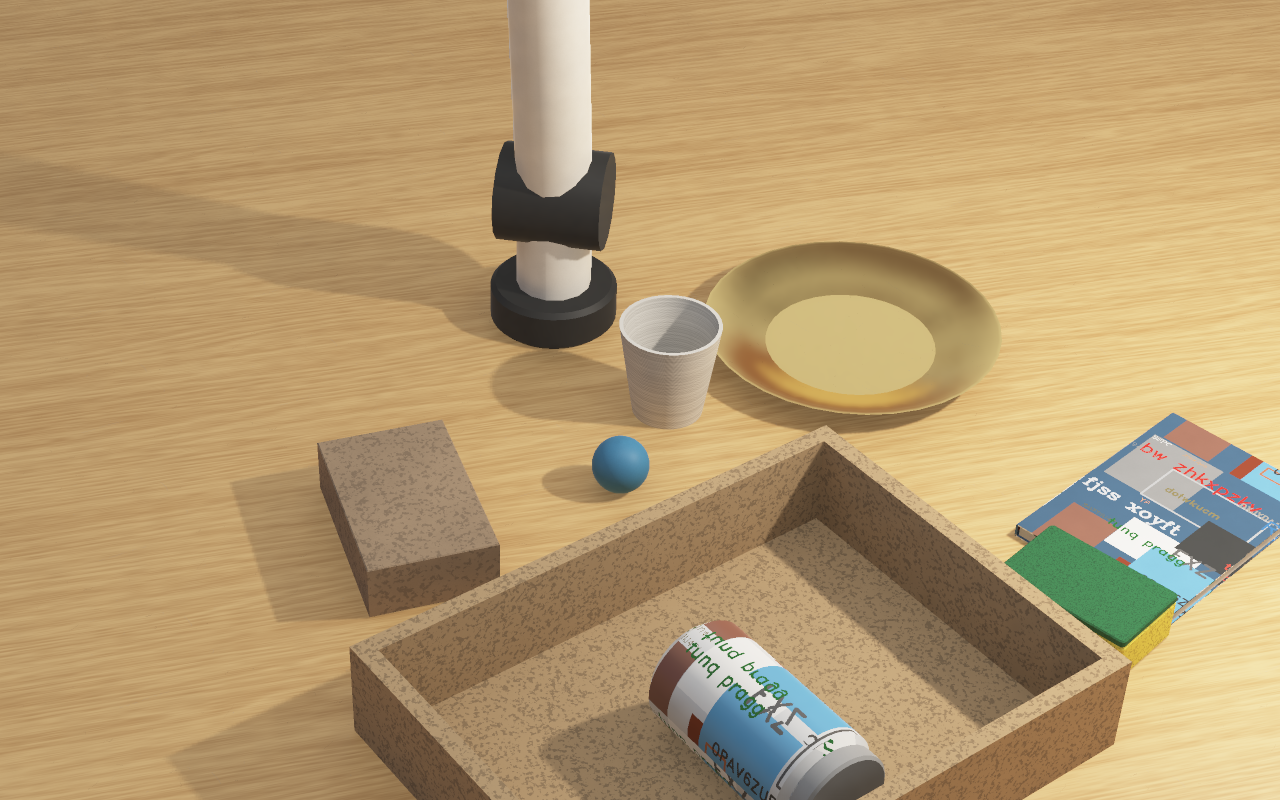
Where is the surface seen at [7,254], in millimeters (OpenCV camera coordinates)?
(-530, -122, 1945)

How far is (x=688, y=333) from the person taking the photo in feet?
5.894

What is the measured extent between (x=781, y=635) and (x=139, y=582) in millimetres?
451

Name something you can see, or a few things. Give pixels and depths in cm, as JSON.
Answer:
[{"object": "sponge", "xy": [1098, 591], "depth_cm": 159.2}, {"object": "plate", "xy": [854, 328], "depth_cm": 189.0}]

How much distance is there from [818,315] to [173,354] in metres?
0.522

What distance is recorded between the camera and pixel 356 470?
1664 mm

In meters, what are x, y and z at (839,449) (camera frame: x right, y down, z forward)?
(0.142, 0.035, 1.649)

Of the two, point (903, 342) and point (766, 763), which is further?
point (903, 342)

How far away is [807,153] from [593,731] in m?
0.762

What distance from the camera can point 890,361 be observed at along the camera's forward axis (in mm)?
1856

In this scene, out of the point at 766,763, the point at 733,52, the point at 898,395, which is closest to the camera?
the point at 766,763

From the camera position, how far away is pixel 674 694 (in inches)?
57.94

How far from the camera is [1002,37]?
2301 millimetres

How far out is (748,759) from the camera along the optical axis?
56.13 inches

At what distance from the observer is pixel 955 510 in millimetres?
1716

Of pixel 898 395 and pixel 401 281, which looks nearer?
pixel 898 395

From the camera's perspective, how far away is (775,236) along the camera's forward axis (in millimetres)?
2003

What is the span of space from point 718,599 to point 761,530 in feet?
0.224
